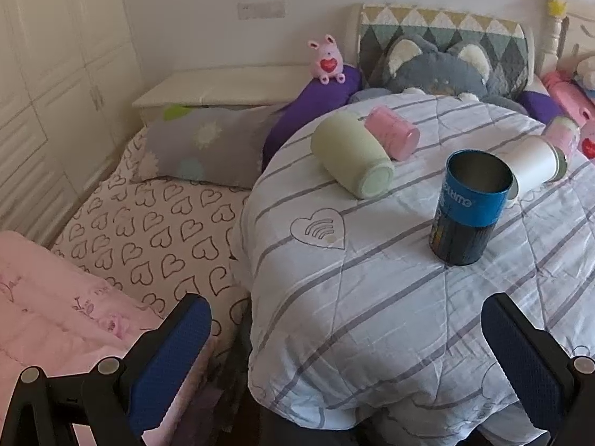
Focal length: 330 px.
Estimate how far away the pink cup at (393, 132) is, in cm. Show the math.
Physical size ≈ 8.5 cm
Edges: (371, 110), (413, 152)
Size in pixels = sqrt((413 - 371)^2 + (152 - 110)^2) = 59 px
Distance from the camera = focal length * physical size / size in pixels = 330 * 8.5 / 59 = 47.5 cm
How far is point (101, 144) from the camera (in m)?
1.503
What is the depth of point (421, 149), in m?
0.490
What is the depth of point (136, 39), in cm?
151.9
